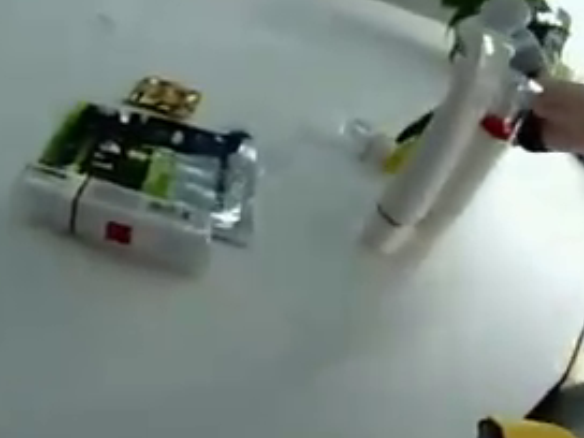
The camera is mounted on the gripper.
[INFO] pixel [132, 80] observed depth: 41.7 centimeters.
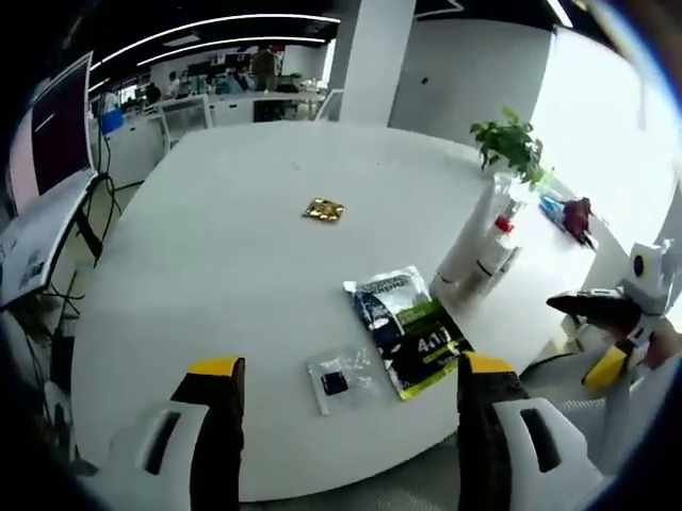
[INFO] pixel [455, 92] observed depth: 210.4 centimeters.
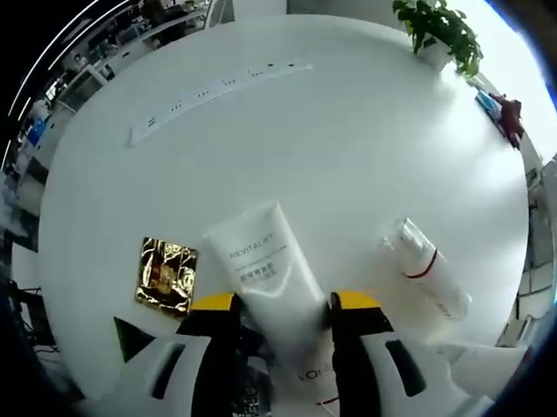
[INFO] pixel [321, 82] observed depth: 22.1 centimeters.
